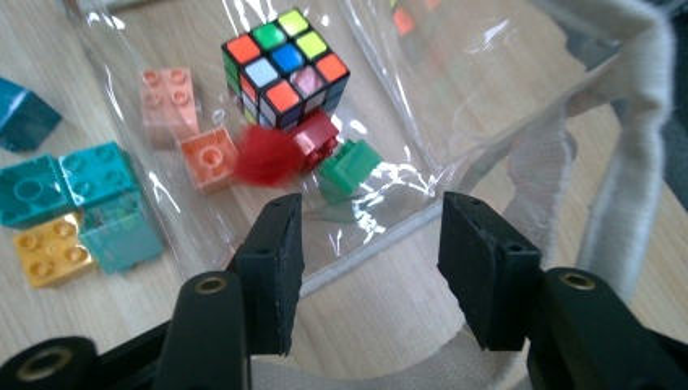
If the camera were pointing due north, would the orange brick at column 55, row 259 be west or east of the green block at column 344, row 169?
West

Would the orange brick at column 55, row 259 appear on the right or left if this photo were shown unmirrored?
Left

